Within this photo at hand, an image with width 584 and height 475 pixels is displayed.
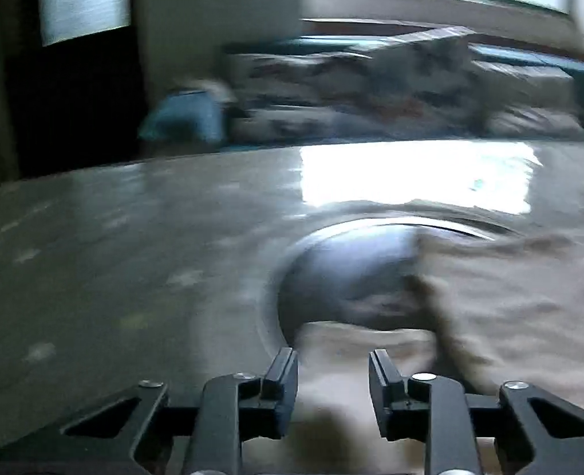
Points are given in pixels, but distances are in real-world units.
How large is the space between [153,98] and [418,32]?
4.092 feet

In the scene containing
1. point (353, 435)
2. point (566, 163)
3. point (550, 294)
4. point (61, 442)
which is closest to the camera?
point (61, 442)

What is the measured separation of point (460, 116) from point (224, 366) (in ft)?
5.666

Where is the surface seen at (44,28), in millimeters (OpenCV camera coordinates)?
(-1398, -1160, 1871)

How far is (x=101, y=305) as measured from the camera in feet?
0.992

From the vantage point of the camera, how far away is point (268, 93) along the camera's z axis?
1.631 metres

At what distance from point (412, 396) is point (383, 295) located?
196mm

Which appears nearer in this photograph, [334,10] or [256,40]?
[256,40]

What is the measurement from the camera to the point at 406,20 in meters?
2.241

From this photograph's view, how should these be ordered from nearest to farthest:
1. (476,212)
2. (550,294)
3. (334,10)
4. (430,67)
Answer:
(550,294) → (476,212) → (430,67) → (334,10)

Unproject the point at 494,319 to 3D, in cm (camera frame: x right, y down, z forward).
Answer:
(12.9, 5.2, 24.9)

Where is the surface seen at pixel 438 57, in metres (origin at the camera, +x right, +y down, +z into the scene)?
(0.602, -0.765, 1.608)

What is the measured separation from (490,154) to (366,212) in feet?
0.751

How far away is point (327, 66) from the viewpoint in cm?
161.8

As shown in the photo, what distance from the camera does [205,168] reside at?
1.685 ft

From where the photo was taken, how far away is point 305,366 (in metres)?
0.241

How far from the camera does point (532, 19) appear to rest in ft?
7.225

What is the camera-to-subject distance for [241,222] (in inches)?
15.38

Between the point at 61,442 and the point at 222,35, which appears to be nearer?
the point at 61,442

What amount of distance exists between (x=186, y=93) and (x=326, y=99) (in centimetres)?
55.3

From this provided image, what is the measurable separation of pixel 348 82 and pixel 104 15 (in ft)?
4.760

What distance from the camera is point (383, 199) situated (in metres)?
0.410
